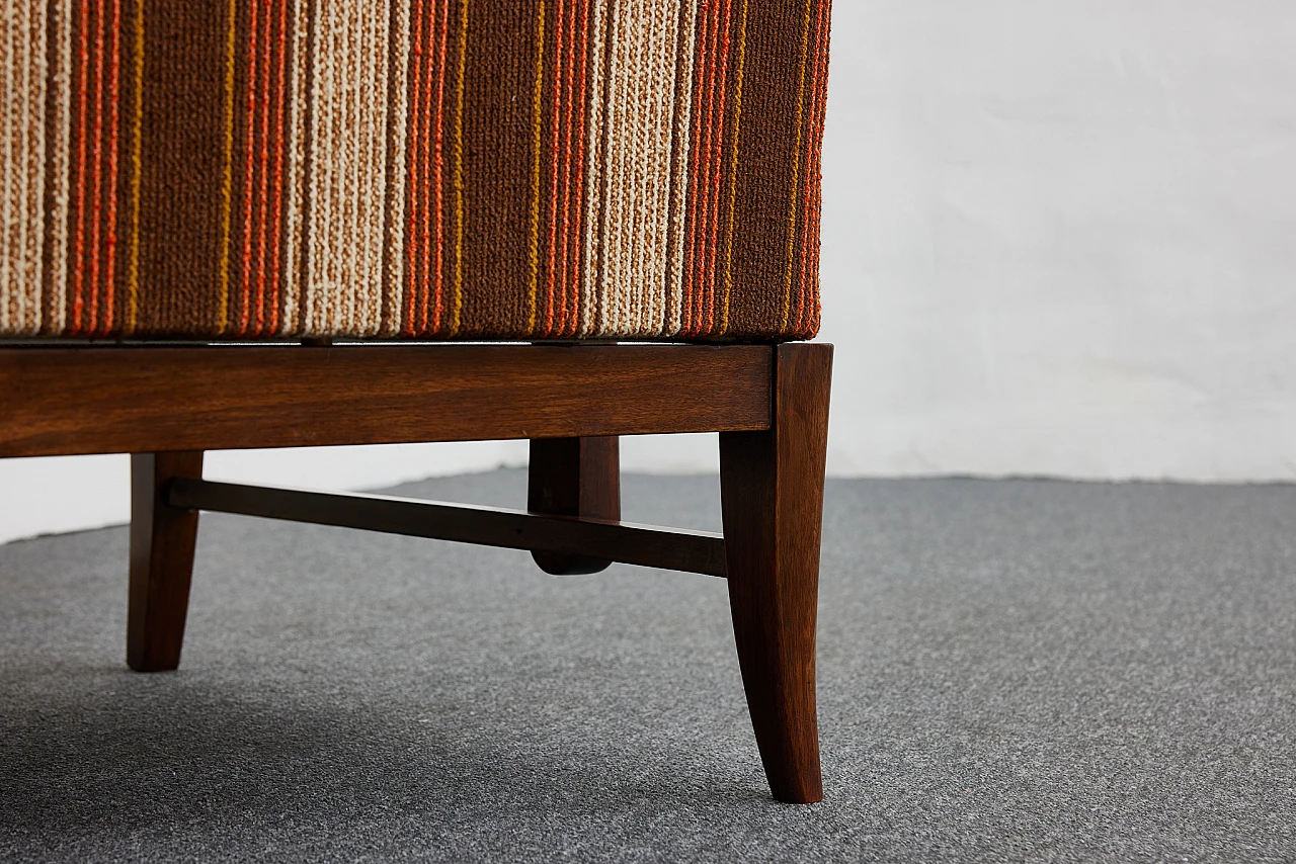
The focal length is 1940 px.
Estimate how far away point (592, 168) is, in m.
0.97
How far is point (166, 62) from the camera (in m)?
0.86
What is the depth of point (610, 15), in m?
0.97
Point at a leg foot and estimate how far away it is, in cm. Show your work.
Pixel: (779, 567)
Opposite edges: (779, 799), (783, 345)
Size in pixels = √((783 − 779)² + (799 − 345)²) = 454 px
Physical size ≈ 25.5 cm
Depth = focal length × physical size / size in pixels = 1940 × 25.5 / 454 = 109.0 cm
